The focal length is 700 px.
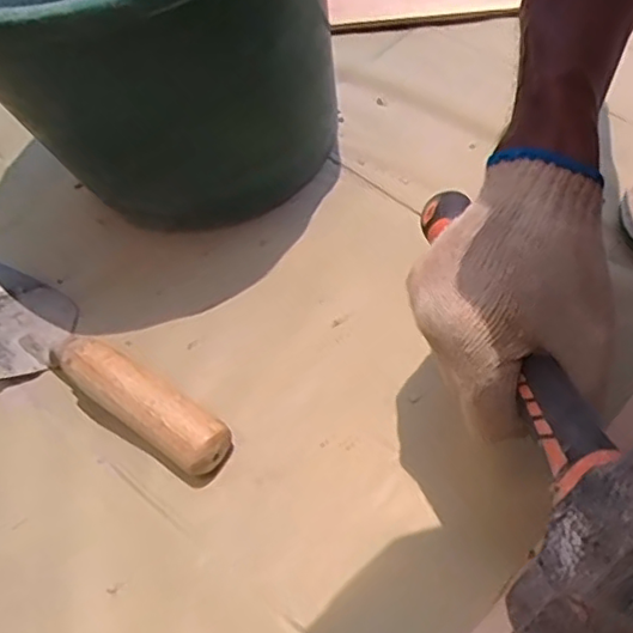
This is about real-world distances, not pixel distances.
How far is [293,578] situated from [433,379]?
14.3 centimetres

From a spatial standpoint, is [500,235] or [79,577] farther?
[79,577]

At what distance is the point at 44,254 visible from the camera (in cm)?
55.3

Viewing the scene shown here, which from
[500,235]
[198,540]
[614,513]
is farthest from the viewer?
[198,540]

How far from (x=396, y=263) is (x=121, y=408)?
0.203m

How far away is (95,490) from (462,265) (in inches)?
10.70

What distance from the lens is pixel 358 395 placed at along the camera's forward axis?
0.463 metres

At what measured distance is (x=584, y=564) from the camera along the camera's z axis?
23.9 cm

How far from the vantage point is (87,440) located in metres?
0.477

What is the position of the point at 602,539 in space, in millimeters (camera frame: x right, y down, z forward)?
(98, 76, 234)

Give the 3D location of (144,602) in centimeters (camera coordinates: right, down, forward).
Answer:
(-9.0, 15.5, 41.7)

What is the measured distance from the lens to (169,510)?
0.444 m

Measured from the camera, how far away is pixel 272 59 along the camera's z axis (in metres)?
0.452

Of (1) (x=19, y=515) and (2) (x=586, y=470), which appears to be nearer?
(2) (x=586, y=470)

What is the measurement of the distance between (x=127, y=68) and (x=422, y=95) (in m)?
0.295

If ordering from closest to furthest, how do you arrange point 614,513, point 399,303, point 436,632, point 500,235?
point 614,513 < point 500,235 < point 436,632 < point 399,303

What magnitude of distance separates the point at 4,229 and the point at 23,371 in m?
0.122

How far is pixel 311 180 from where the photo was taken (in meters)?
0.568

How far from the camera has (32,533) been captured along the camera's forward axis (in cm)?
45.4

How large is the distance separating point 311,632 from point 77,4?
33.8cm

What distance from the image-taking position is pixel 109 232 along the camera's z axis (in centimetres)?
57.3

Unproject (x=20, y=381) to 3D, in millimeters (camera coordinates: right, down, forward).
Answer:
(-191, 41, 508)

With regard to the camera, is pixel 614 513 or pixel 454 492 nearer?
pixel 614 513
